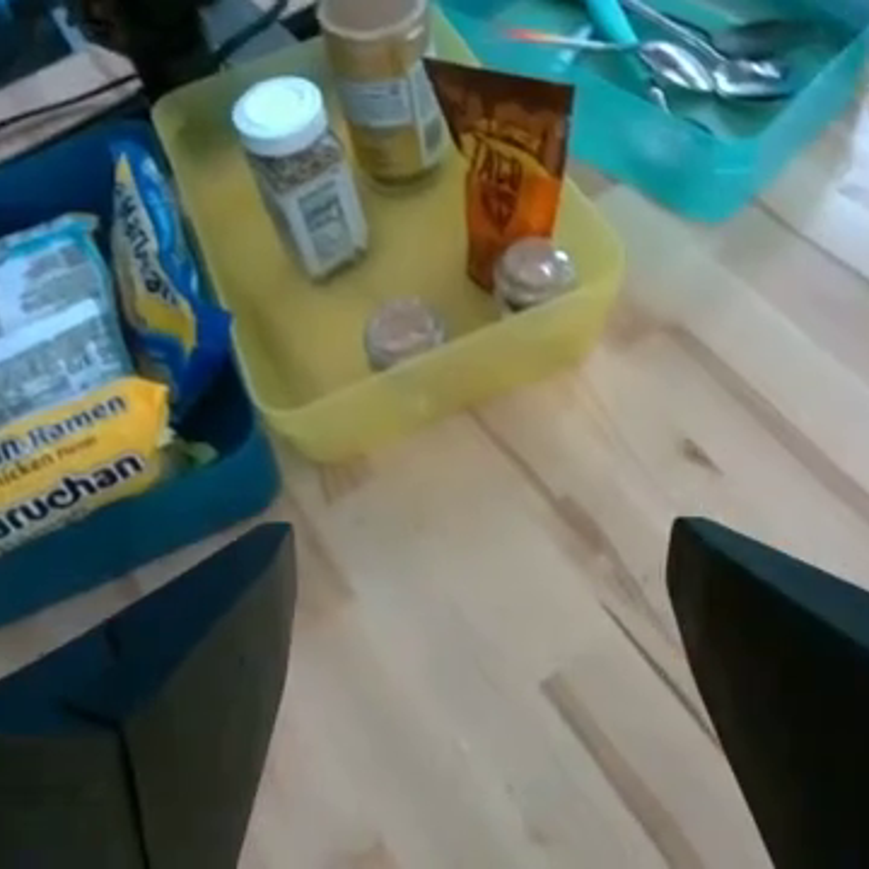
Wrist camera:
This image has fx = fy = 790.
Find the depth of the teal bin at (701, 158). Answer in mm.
The teal bin at (701, 158) sits about 413 mm away.
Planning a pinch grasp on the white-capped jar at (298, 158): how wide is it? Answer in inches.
About 1.8 in, judging by the image.
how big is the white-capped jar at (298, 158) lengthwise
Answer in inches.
Roughly 4.2 in at its longest.
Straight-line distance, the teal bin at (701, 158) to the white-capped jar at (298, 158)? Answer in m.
My estimate is 0.210 m.
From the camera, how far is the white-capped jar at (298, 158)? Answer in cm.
38.4 cm.
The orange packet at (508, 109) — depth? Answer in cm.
The camera is 36.1 cm from the orange packet at (508, 109).
